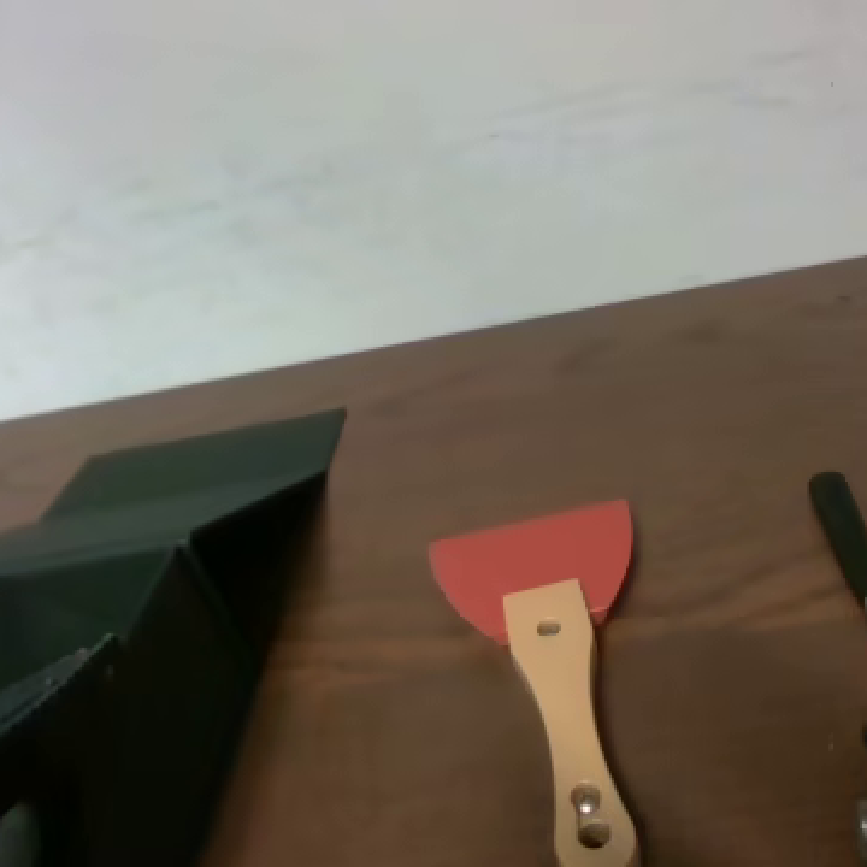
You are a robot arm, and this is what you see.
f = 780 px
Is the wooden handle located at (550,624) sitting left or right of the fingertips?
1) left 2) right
2) right
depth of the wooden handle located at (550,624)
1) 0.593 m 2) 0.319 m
2) 0.319 m
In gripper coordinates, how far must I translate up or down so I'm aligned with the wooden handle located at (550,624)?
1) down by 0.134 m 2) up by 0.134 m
1) down by 0.134 m
